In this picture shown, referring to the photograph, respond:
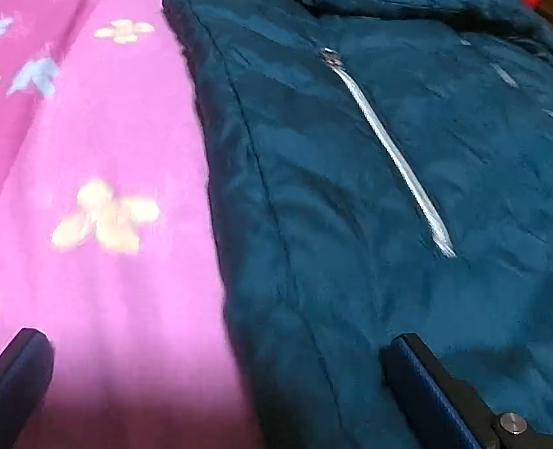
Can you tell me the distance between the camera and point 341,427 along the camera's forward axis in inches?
3.83

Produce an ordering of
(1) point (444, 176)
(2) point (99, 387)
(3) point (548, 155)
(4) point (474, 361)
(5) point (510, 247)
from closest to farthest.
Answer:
(2) point (99, 387) → (4) point (474, 361) → (5) point (510, 247) → (1) point (444, 176) → (3) point (548, 155)

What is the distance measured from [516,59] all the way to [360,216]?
35.9 cm

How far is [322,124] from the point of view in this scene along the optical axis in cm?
18.8

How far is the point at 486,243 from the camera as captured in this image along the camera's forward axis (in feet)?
0.55

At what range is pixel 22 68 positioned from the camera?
194 mm

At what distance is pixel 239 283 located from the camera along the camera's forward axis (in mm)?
129

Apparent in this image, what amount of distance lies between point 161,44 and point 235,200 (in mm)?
154

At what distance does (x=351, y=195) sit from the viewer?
0.532 ft

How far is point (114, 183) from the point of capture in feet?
0.51

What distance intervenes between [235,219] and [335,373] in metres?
0.06

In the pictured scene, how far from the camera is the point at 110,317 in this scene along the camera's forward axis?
0.12 m

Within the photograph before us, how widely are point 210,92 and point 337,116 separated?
64mm

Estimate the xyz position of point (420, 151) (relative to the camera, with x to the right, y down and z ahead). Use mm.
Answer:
(77, -38, 203)

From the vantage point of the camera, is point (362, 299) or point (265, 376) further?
point (362, 299)

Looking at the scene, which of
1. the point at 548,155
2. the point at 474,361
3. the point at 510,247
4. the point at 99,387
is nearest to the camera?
the point at 99,387

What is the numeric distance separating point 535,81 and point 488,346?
330 millimetres

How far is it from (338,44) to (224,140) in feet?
0.48

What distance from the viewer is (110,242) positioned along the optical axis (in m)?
0.14

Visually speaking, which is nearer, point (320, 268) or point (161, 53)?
point (320, 268)

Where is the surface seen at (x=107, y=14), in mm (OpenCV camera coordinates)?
(-123, -162, 257)

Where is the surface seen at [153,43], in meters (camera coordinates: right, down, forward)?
(-0.078, -0.120, 0.238)
